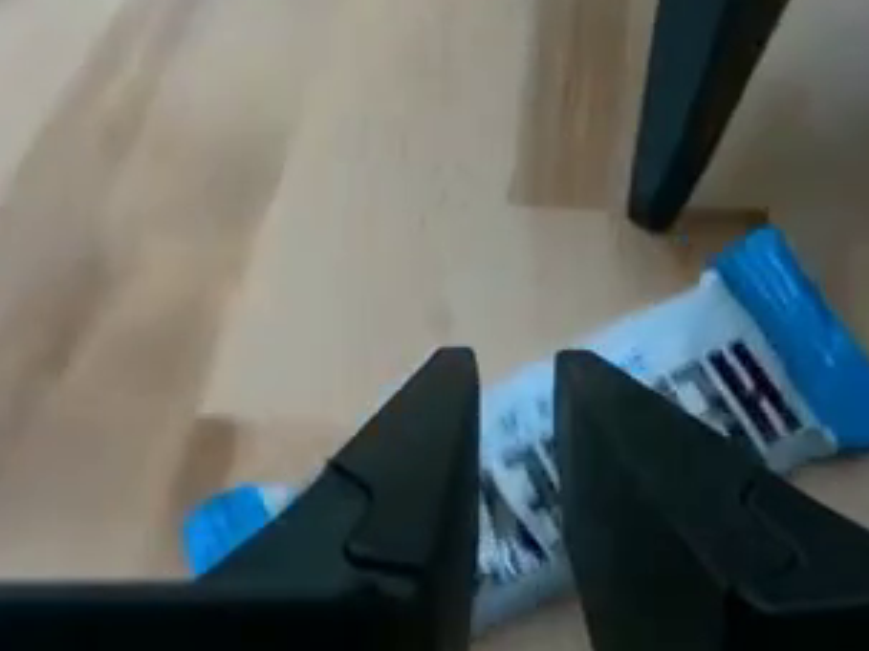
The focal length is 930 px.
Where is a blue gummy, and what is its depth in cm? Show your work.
Pixel: (856, 402)
Edge pixels: (783, 367), (841, 324)
Apparent span = sqrt((841 - 783)^2 + (367 - 324)^2) = 72 px
Physical span: about 1.0 cm
Distance = focal length * physical span / apparent span = 930 * 1.0 / 72 = 12.9 cm
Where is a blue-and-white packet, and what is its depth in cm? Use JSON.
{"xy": [741, 348], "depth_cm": 12.4}
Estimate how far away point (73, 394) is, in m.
0.151
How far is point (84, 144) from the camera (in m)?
0.191
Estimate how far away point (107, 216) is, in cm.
17.6
